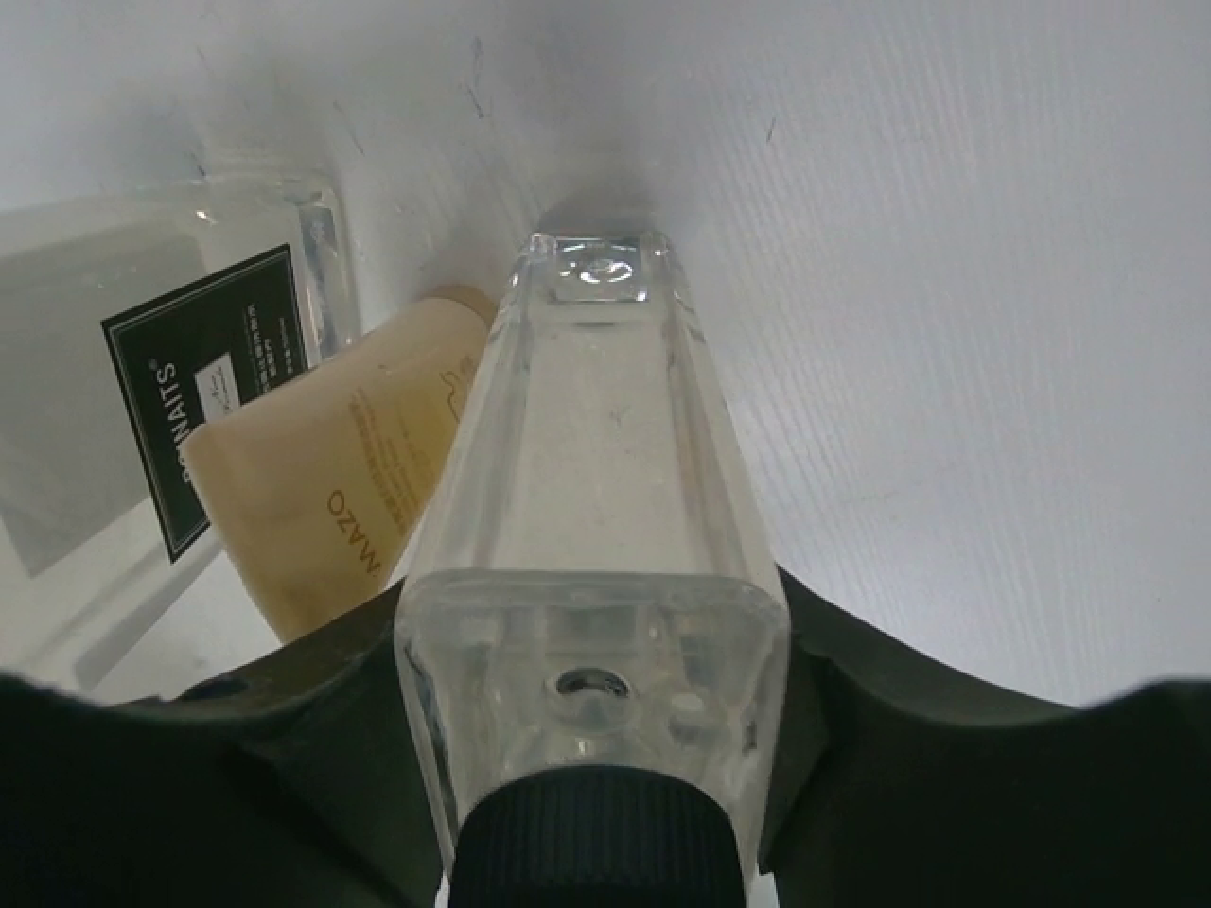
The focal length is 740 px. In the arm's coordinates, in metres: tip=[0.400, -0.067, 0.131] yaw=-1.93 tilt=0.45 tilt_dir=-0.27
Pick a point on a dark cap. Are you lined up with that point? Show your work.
Dark cap: at (600, 840)
Going straight down, the gripper lands at: (618, 378)
Error right in the image ~ 0.005 m (as if seen from straight overhead; perspective puts the point's pixel left of the landing spot)
Error up in the image ~ 0.013 m (as if seen from straight overhead; perspective puts the point's pixel below the landing spot)
Image right, in the arm's axes = (cos(yaw), sin(yaw)) = (cos(-1.93), sin(-1.93)) = (-0.352, -0.936)
Image up, in the arm's axes = (-sin(yaw), cos(yaw)) = (0.936, -0.352)
Move = error right * image right + error up * image up = 0.005 * (-0.352, -0.936) + 0.013 * (0.936, -0.352) = (0.010, -0.009) m
New position = tip + move = (0.400, -0.067) + (0.010, -0.009) = (0.410, -0.076) m
Distance to move = sqrt(0.010**2 + (-0.009)**2) = 0.013 m
Lined up (within 0.02 m)? 0.013 < 0.02, so yes
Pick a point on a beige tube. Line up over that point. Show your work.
Beige tube: at (341, 485)
Going straight down, the gripper lands at: (618, 378)
Error right in the image ~ -0.048 m
Error up in the image ~ 0.015 m (as if seen from straight overhead; perspective puts the point's pixel below the landing spot)
Image right, in the arm's axes = (cos(yaw), sin(yaw)) = (cos(-1.93), sin(-1.93)) = (-0.352, -0.936)
Image up, in the arm's axes = (-sin(yaw), cos(yaw)) = (0.936, -0.352)
Move = error right * image right + error up * image up = -0.048 * (-0.352, -0.936) + 0.015 * (0.936, -0.352) = (0.031, 0.040) m
New position = tip + move = (0.400, -0.067) + (0.031, 0.040) = (0.431, -0.027) m
Distance to move = sqrt(0.031**2 + 0.040**2) = 0.051 m
Lined up to begin with (within 0.02 m)? 0.051 >= 0.02, so no
